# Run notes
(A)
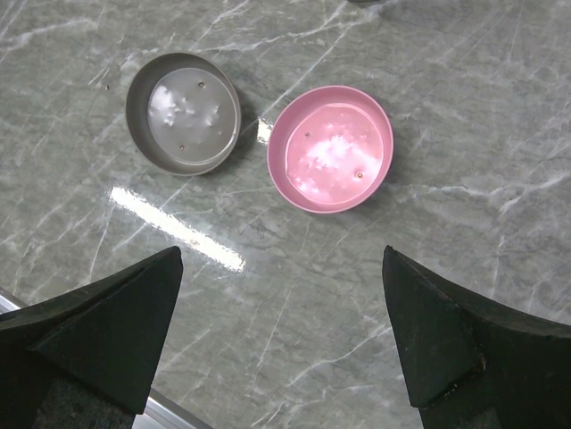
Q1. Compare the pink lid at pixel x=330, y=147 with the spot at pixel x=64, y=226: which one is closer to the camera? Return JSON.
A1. {"answer": "pink lid at pixel x=330, y=147"}

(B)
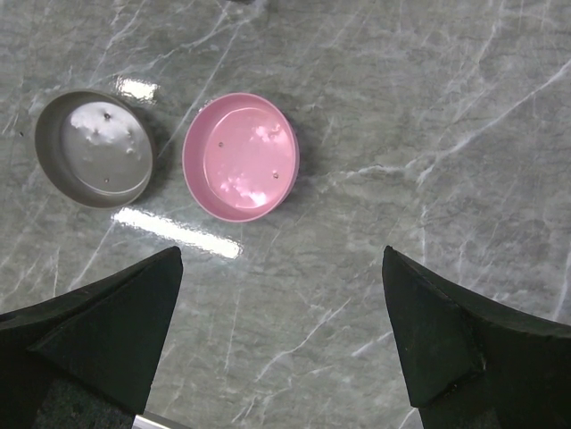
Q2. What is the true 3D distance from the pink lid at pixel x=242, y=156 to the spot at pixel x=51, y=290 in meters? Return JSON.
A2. {"answer_m": 0.267}

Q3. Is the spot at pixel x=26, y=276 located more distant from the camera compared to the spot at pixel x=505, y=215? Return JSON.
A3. {"answer": true}

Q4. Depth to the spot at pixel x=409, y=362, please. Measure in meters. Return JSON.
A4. {"answer_m": 0.113}

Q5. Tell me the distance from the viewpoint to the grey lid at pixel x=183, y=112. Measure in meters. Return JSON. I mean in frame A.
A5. {"answer_m": 0.345}

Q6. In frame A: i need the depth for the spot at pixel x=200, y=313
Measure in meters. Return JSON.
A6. {"answer_m": 0.353}

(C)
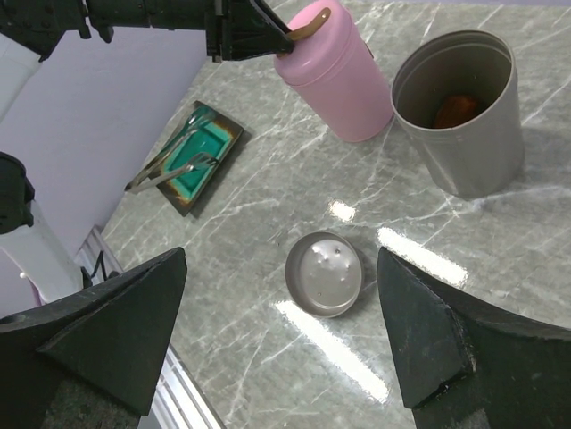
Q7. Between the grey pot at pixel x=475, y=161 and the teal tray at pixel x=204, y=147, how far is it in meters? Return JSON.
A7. {"answer_m": 0.539}

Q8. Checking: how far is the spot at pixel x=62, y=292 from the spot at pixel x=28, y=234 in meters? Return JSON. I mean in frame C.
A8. {"answer_m": 0.138}

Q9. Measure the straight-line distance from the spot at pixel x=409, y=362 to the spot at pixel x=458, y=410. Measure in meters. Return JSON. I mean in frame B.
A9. {"answer_m": 0.033}

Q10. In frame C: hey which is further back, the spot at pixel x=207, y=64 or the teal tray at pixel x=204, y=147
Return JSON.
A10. {"answer": "spot at pixel x=207, y=64"}

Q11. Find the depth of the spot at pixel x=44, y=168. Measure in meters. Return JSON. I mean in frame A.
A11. {"answer_m": 0.386}

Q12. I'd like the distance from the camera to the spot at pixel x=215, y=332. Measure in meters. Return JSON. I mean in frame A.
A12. {"answer_m": 0.350}

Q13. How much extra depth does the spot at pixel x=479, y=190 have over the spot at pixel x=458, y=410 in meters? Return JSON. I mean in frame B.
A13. {"answer_m": 0.230}

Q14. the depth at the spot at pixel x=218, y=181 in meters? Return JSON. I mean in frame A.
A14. {"answer_m": 0.352}

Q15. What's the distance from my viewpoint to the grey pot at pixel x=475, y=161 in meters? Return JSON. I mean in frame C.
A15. {"answer_m": 0.335}

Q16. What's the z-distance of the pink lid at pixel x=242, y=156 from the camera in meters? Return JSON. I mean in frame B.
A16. {"answer_m": 0.329}

